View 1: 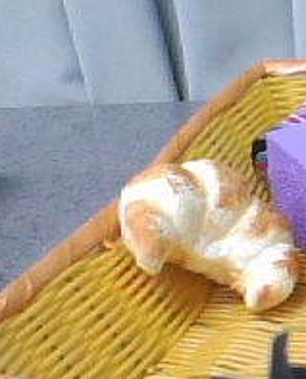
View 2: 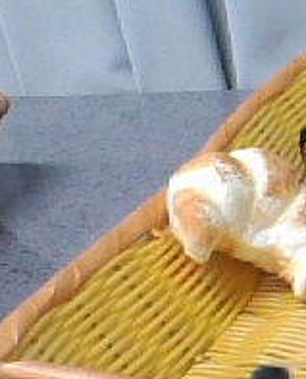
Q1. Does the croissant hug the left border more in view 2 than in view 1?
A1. no

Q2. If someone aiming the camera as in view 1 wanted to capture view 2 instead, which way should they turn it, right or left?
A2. left

